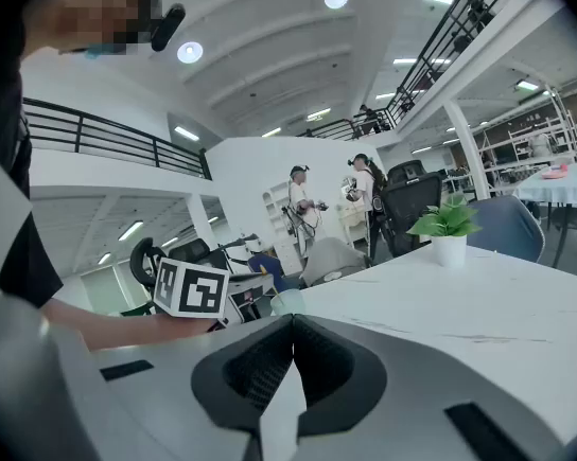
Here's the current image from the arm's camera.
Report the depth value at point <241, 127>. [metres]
Roughly 6.069m.

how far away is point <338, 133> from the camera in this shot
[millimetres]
4497mm.

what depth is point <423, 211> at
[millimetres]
1045mm, roughly.

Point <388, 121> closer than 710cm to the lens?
Yes.

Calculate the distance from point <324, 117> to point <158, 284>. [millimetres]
Just about 8283mm.

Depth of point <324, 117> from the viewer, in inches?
Looks like 250.2in.

